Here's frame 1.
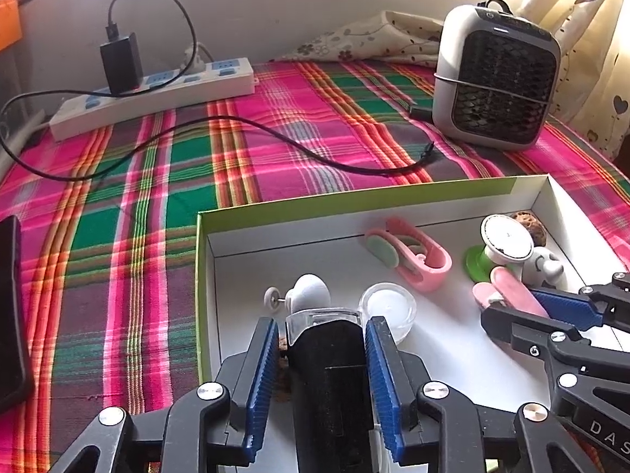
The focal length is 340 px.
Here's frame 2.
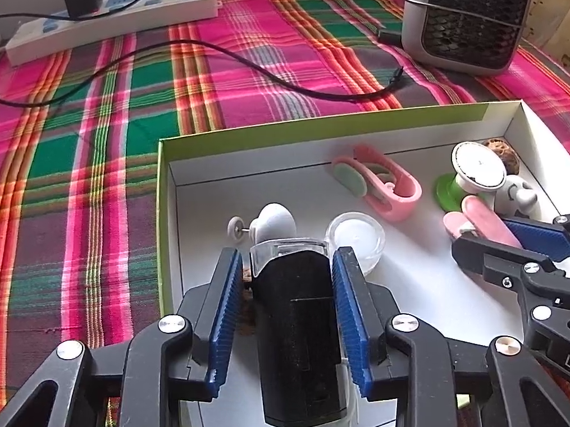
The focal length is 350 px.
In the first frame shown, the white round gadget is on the right.
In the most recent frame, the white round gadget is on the right.
